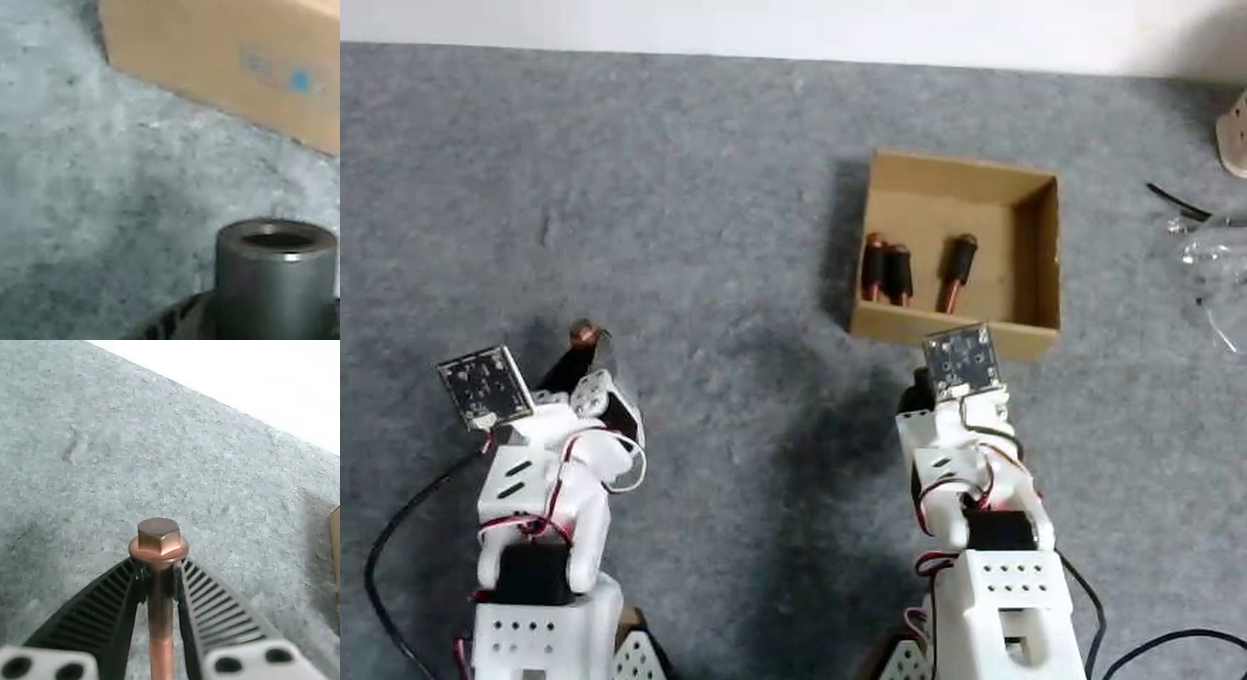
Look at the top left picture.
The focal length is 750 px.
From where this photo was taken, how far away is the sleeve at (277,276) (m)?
0.109 m.
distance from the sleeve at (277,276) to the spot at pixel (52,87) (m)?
0.091 m.
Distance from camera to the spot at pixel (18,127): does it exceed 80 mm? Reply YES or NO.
YES.
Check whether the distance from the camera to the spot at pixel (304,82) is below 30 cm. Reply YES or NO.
YES.
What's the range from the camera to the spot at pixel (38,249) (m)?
0.166 m.
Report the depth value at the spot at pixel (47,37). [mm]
188 mm.
